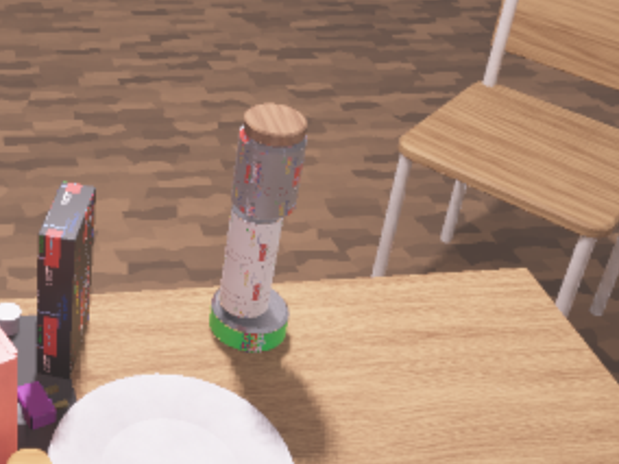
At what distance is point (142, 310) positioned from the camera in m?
1.141

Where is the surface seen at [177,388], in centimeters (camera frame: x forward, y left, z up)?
(103.9, 13.4, -16.0)

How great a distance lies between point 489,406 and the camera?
1125mm

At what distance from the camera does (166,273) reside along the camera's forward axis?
2.449 meters

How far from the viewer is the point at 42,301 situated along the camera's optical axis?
0.976 meters

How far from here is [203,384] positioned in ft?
3.438

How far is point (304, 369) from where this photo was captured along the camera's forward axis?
3.661ft

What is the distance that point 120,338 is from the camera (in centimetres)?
109.9

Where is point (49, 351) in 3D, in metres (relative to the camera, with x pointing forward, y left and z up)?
(1.014, 0.263, -0.125)

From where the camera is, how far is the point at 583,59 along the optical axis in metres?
2.344

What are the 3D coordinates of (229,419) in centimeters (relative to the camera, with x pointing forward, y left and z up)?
(102.4, 8.1, -18.4)

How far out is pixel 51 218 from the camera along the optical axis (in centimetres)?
94.9
